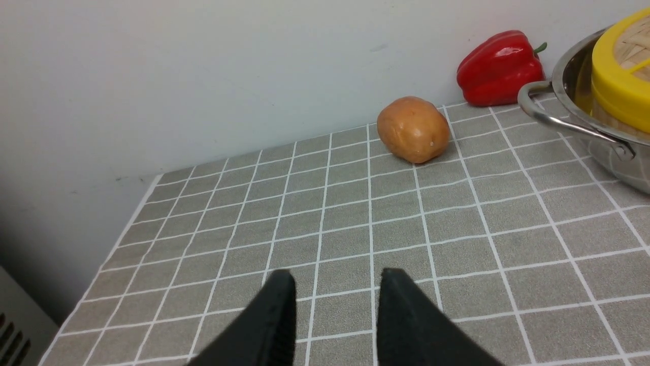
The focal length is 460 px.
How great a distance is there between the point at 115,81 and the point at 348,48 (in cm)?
28.6

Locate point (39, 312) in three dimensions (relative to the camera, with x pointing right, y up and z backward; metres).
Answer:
(-0.386, -0.167, -0.619)

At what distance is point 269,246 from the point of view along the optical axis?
42.7 centimetres

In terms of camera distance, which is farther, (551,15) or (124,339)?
(551,15)

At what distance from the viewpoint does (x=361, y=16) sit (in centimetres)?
50.6

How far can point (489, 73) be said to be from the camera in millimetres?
498

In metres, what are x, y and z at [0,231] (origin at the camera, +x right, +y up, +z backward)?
(-0.514, -0.067, -0.724)

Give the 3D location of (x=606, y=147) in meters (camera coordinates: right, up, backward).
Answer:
(0.199, 0.030, -0.329)

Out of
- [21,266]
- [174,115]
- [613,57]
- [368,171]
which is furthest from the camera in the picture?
[21,266]

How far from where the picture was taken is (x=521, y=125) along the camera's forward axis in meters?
0.475

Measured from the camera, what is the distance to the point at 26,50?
1.772 feet

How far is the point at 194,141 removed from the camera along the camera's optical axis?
612 millimetres

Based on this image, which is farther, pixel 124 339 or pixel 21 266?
pixel 21 266

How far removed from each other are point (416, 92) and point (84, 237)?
0.553m

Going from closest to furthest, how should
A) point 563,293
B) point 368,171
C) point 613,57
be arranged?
point 563,293
point 613,57
point 368,171

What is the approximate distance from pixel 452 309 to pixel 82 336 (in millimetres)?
309

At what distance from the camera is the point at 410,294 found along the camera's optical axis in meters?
0.099

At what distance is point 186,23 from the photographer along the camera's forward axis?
51.7 cm

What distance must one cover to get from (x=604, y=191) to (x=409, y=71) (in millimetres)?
259

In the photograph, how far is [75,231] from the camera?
718 mm

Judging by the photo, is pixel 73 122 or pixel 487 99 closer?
pixel 487 99

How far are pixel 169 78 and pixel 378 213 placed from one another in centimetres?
31.6

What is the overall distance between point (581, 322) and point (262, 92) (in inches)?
16.53
